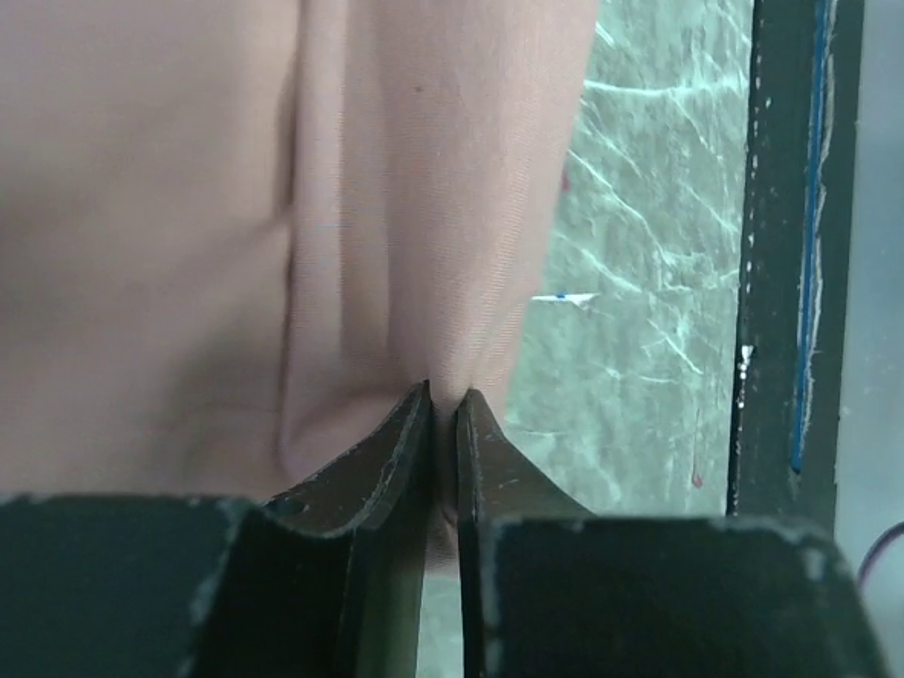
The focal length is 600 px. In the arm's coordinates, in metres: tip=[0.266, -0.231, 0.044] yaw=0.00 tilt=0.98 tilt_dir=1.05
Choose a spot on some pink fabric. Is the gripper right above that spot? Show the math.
Pink fabric: at (275, 174)
Going straight down, the gripper lands at: (447, 401)
Gap right in the image ≈ -0.032 m
Gap up in the image ≈ 0.057 m
Image right, in the arm's axes = (cos(yaw), sin(yaw)) = (cos(0.00), sin(0.00)) = (1.000, 0.000)
Image up, in the arm's axes = (-sin(yaw), cos(yaw)) = (0.000, 1.000)
Move = gap right × image right + gap up × image up = -0.032 × (1.000, 0.000) + 0.057 × (0.000, 1.000) = (-0.032, 0.057) m
Target = tip + move = (0.266, -0.231) + (-0.032, 0.057) = (0.234, -0.174) m
Distance to move = √((-0.032)² + 0.057²) = 0.065 m
Lined up (within 0.02 m)? 0.065 ≥ 0.02, so no
